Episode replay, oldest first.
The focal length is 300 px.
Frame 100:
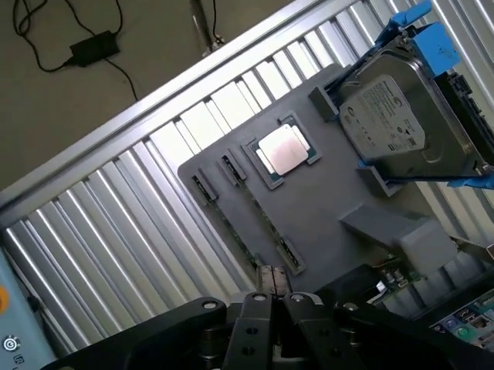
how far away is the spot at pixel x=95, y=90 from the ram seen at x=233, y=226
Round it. They're about 109 centimetres apart.
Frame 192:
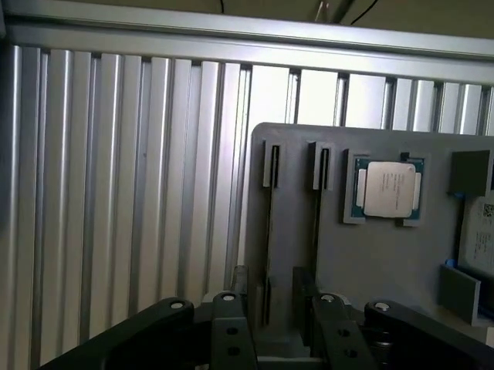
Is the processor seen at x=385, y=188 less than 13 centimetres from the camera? Nope.
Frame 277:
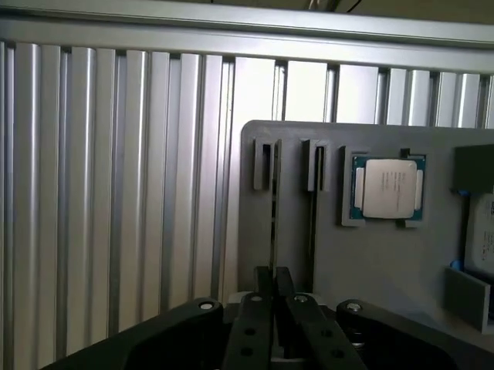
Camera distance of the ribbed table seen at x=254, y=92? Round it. The depth is 23 centimetres.
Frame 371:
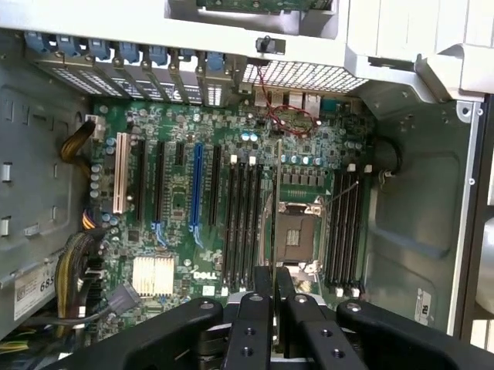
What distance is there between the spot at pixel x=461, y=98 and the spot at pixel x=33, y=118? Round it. About 33 centimetres.
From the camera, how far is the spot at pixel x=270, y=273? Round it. The camera is 14 centimetres from the spot at pixel x=270, y=273.
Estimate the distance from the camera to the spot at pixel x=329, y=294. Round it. That's 37 centimetres.
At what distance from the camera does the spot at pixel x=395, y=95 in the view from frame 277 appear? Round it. The depth is 23 centimetres.
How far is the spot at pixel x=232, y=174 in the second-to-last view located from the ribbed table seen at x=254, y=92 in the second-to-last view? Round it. They're about 6 centimetres apart.
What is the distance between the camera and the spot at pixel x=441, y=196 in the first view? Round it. Roughly 33 centimetres.
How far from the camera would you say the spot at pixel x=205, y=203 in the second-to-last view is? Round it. Close to 23 centimetres.
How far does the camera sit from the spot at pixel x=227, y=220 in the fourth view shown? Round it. 35 centimetres from the camera.
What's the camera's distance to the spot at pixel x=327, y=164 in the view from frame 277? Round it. It's roughly 20 centimetres from the lens.
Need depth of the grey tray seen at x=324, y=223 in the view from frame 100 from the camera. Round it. The camera is 33 centimetres from the grey tray seen at x=324, y=223 in the view from frame 100.
